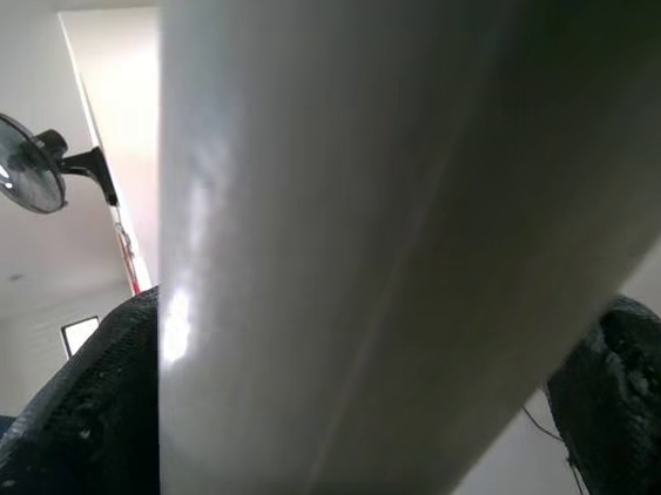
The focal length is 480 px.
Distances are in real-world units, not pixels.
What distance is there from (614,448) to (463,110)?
5.4cm

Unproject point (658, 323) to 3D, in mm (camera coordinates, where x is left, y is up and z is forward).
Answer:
(-47, -11, 69)

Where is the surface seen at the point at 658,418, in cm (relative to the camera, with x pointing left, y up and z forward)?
(-4.1, -2.1, 6.1)

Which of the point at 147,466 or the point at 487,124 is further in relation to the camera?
the point at 147,466

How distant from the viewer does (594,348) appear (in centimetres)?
7.0

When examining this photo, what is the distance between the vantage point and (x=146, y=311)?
7.0cm

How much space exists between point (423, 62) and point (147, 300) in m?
0.053

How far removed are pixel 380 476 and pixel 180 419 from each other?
0.088 ft

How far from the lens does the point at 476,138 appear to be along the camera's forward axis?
0.154 feet

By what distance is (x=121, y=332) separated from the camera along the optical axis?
67 mm

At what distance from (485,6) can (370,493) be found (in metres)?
0.056

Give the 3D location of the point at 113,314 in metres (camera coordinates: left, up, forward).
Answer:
(0.032, -0.010, 0.070)

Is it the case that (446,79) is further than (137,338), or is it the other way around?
(137,338)

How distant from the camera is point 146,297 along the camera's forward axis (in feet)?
0.242

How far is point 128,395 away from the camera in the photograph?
6.3cm

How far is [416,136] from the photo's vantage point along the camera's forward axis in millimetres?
47

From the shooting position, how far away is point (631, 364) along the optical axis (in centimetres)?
6.5

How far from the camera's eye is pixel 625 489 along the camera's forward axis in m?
0.066

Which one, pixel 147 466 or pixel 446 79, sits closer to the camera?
pixel 446 79

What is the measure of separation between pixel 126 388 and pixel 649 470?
0.223ft
